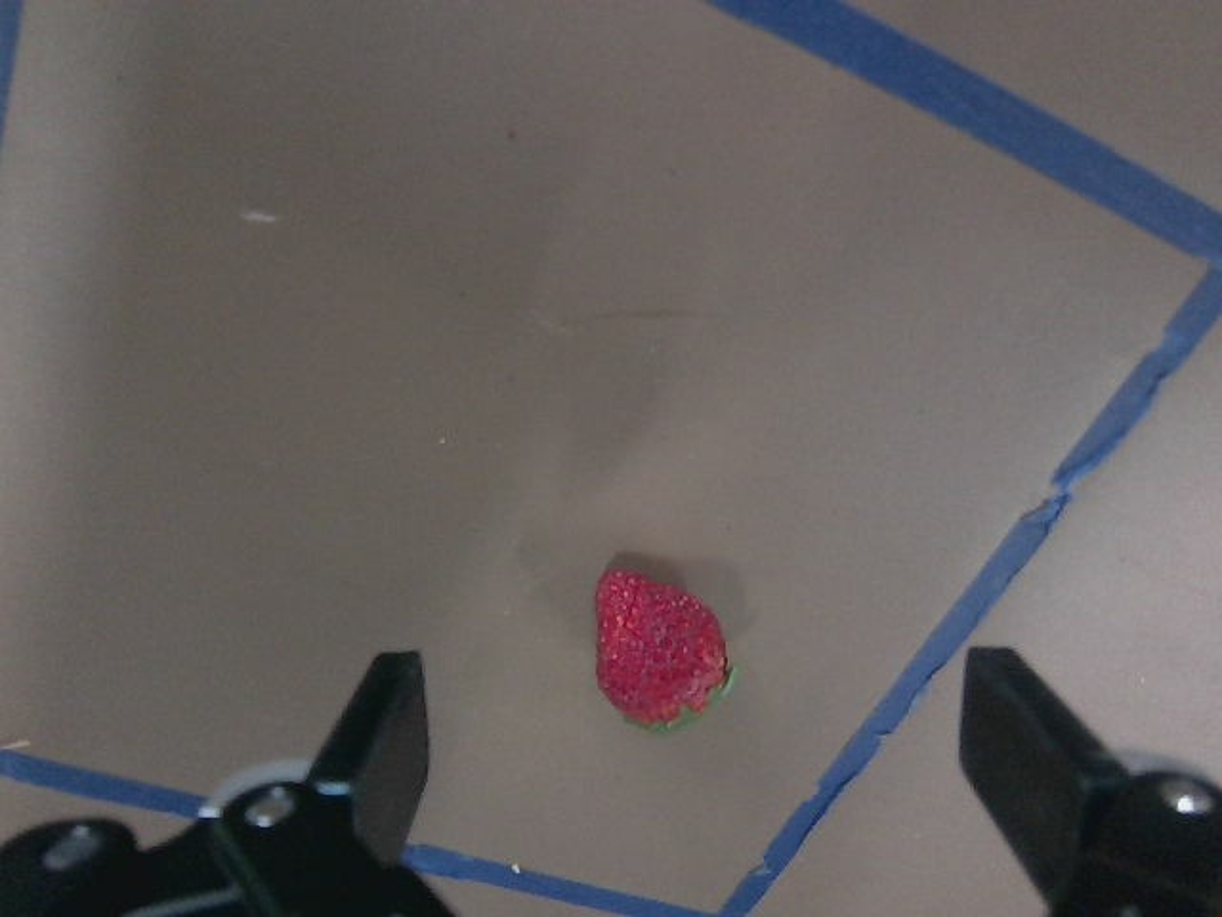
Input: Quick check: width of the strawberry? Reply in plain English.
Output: Around 0.029 metres across.
